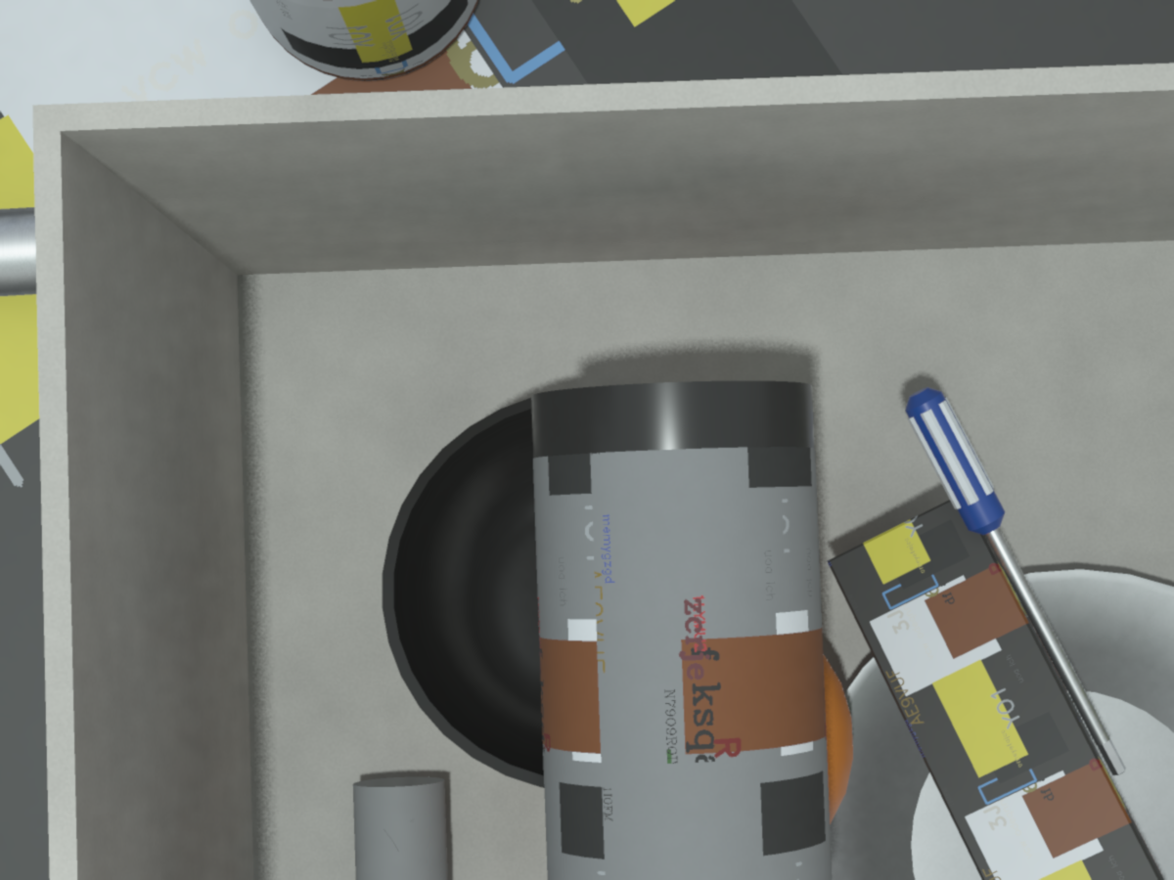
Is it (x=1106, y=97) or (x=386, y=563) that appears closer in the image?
(x=1106, y=97)

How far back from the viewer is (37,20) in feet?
2.14

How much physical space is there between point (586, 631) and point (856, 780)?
183mm

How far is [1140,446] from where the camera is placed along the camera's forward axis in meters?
0.64

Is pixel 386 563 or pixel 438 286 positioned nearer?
pixel 386 563

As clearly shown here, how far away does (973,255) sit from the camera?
64.5 centimetres

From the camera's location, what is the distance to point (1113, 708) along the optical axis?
0.63 metres

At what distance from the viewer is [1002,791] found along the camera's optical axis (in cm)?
56.1

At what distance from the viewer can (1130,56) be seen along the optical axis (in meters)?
0.65

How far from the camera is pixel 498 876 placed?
2.079 ft

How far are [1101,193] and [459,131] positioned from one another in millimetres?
197

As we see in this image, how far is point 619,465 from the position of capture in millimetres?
464

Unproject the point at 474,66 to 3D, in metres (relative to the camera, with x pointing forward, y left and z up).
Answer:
(0.651, 0.035, 0.117)

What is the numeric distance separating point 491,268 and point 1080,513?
19.7 centimetres

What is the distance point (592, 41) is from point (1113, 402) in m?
0.20

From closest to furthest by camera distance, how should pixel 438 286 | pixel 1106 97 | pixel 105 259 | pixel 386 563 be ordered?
pixel 1106 97
pixel 105 259
pixel 386 563
pixel 438 286

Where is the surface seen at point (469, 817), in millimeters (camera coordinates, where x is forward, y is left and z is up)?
(635, 36, -116)

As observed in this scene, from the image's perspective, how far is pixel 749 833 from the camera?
46.1 cm

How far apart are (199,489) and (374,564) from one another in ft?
0.28

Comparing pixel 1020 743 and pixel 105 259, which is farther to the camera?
pixel 1020 743

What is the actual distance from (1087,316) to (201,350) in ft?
0.89

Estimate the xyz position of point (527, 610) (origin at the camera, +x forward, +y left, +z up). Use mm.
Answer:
(563, 16, -46)

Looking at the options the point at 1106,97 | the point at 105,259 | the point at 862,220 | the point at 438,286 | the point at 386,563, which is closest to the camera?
the point at 1106,97
